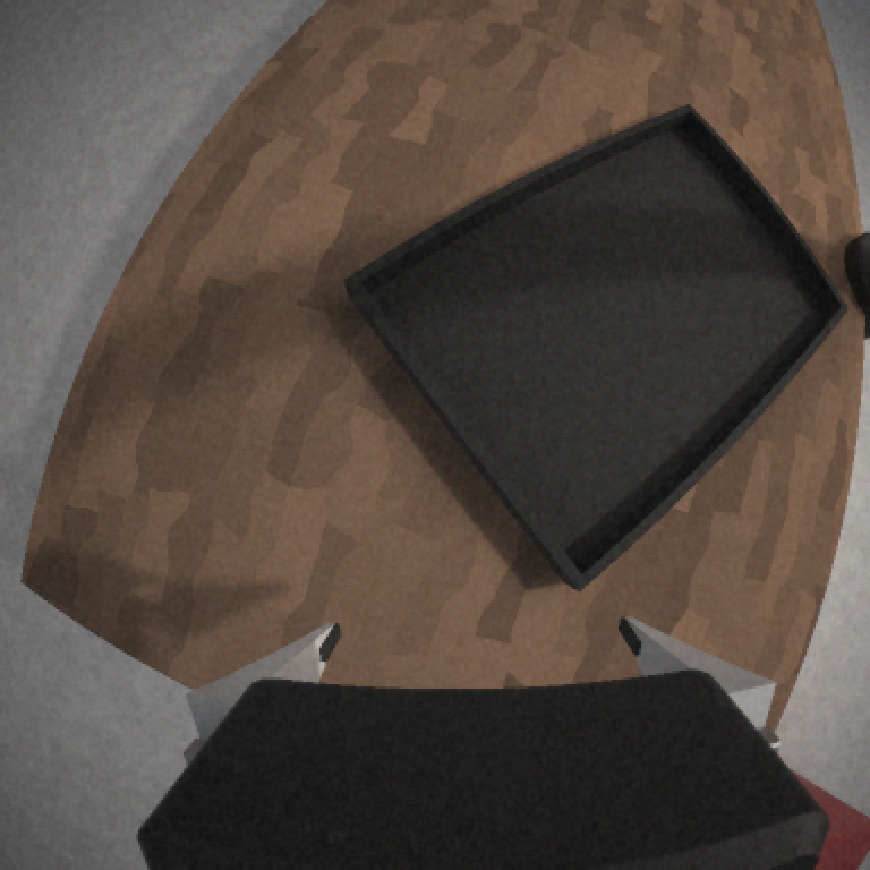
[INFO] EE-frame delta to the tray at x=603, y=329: 7.3 cm right, then 10.5 cm up, then 15.2 cm forward
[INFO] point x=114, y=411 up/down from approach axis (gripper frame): 6.1 cm up
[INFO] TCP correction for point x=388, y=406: 4.7 cm left, then 6.0 cm up
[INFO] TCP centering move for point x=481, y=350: 0.2 cm right, then 9.0 cm up
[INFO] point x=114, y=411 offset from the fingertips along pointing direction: 10.7 cm
